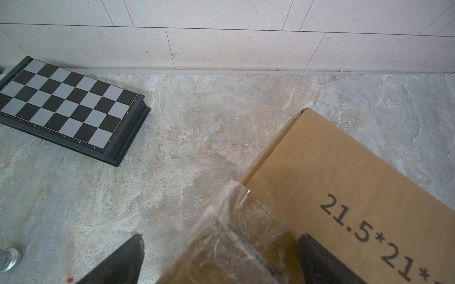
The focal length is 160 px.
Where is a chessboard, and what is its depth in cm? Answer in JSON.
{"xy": [86, 114], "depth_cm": 27.2}
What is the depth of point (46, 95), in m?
0.282
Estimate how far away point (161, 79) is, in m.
0.355
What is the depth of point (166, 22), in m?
0.303
